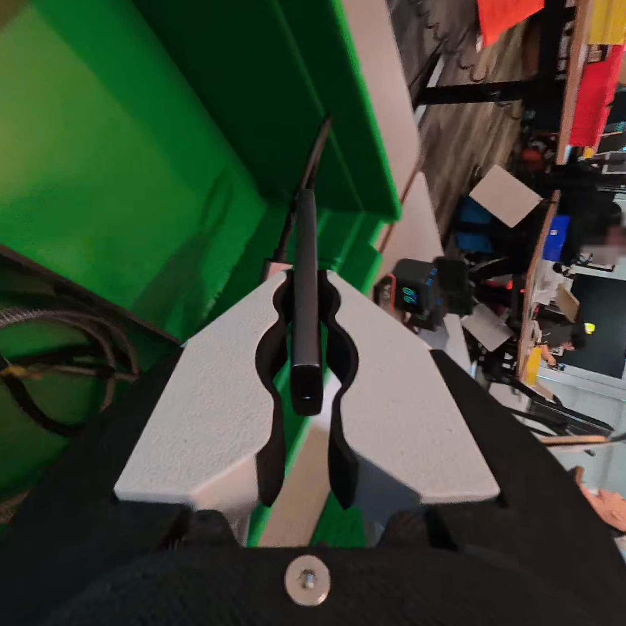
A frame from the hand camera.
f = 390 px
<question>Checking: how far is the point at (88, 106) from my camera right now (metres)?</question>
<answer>The depth is 0.179 metres.</answer>
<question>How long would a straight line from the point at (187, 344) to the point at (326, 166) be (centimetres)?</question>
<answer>Estimated: 17.8 centimetres.</answer>
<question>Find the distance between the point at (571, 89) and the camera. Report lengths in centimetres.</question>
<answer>Roughly 145.6 centimetres from the viewpoint.</answer>
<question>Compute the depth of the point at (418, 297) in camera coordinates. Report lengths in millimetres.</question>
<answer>Roughly 549 millimetres.</answer>
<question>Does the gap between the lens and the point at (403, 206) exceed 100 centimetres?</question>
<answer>No</answer>
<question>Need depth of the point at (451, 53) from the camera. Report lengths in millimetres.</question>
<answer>About 2370 millimetres.</answer>
